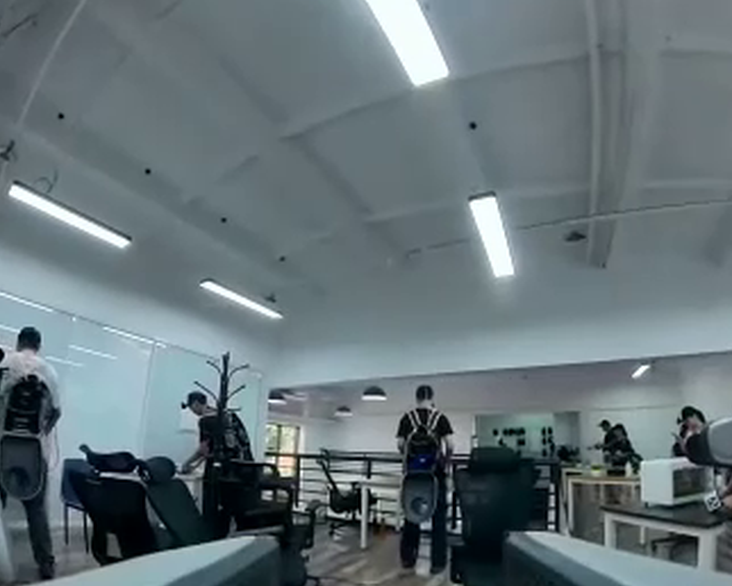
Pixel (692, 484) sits one hundred twenty-three centimetres from the camera.
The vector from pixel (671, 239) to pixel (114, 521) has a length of five hundred seventy-two centimetres.
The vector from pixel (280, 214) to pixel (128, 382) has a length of two hundred seventy-one centimetres.
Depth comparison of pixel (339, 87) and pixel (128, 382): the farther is pixel (128, 382).
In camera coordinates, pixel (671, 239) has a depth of three hundred twenty-nine centimetres.
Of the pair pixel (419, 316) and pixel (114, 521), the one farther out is pixel (419, 316).
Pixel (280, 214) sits four hundred eight centimetres from the camera.
